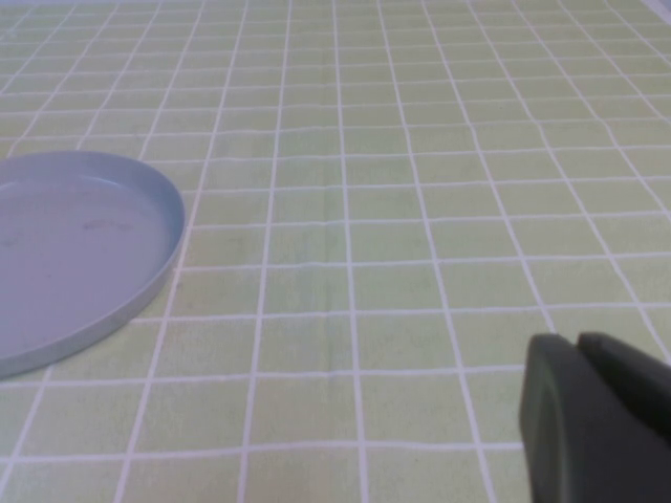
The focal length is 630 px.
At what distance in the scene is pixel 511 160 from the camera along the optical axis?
44.9 cm

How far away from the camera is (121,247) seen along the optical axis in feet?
1.259

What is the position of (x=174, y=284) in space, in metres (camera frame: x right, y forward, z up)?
(-0.089, 0.358, -0.011)

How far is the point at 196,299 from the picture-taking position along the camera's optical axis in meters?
0.348

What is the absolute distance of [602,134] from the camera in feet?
1.548

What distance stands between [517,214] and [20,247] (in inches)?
12.00

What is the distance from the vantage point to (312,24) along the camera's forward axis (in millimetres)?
674

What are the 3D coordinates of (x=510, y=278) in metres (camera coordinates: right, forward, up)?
(0.098, 0.354, -0.007)

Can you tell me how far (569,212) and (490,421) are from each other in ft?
0.574

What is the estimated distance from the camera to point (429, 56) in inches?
23.58

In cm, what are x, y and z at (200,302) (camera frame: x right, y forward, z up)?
(-7.2, 34.6, -2.0)

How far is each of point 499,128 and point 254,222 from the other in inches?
8.28

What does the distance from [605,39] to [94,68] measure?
485 millimetres

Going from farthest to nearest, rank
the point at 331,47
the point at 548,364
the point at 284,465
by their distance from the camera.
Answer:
the point at 331,47, the point at 284,465, the point at 548,364

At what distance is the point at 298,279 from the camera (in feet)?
1.177

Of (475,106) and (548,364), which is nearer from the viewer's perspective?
(548,364)

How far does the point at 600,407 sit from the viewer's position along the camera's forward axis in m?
0.088

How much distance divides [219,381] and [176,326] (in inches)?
1.84

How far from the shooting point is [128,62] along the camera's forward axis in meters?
0.610

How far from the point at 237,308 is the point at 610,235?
0.223 metres

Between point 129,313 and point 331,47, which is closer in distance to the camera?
point 129,313

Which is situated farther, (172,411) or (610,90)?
(610,90)

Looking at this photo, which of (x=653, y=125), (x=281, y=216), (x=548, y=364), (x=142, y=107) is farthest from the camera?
(x=142, y=107)
